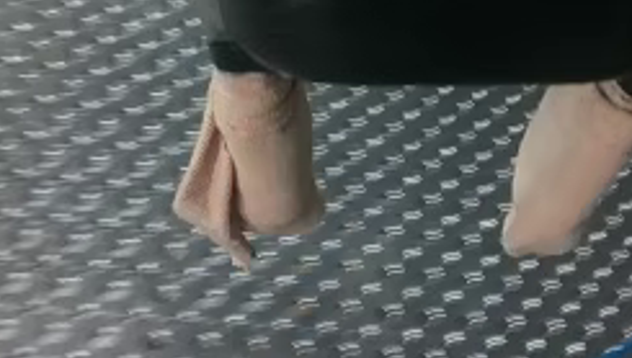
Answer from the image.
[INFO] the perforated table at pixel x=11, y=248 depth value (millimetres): 344
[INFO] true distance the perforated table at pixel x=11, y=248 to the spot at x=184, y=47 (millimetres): 134
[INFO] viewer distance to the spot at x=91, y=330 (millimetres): 332
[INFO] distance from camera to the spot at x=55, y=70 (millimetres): 390
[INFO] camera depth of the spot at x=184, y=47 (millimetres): 412
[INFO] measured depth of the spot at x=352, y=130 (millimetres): 405
